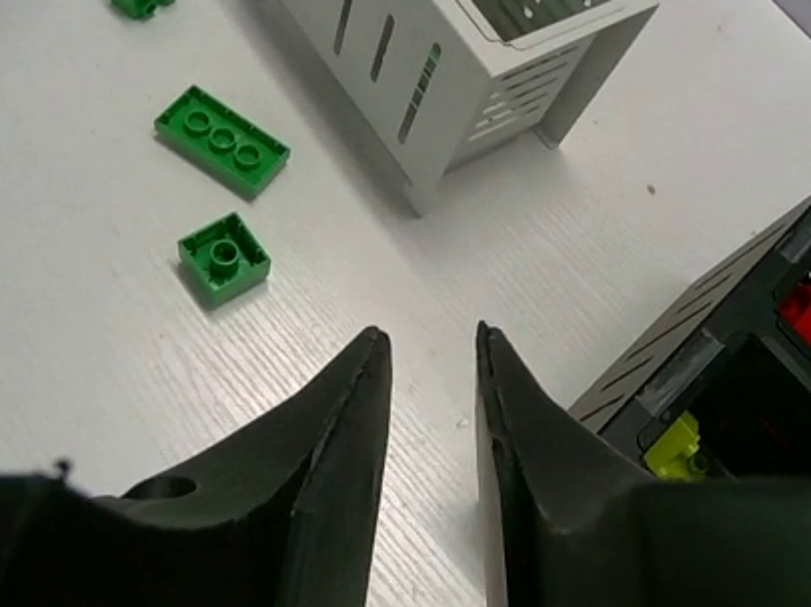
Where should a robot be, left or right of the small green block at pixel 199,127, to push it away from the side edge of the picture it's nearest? left
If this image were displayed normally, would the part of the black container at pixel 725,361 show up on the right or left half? right
